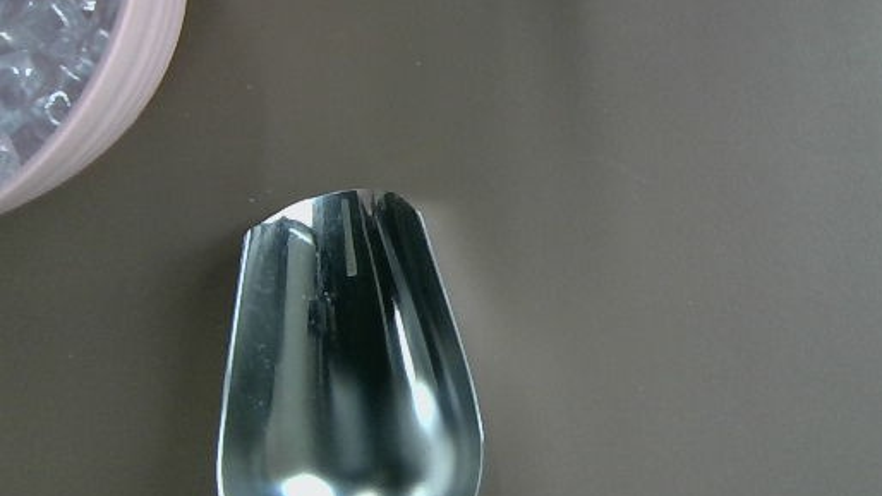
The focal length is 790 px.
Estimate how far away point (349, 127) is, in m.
0.328
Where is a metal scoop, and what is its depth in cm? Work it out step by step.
Pixel: (352, 441)
Edges: (225, 382), (471, 382)
Apparent span = 471 − 225 = 246 px
Actual span ≈ 9.2 cm
Depth = focal length × actual span ÷ apparent span = 790 × 9.2 ÷ 246 = 29.5 cm
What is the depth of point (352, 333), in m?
0.307
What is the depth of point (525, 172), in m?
0.325
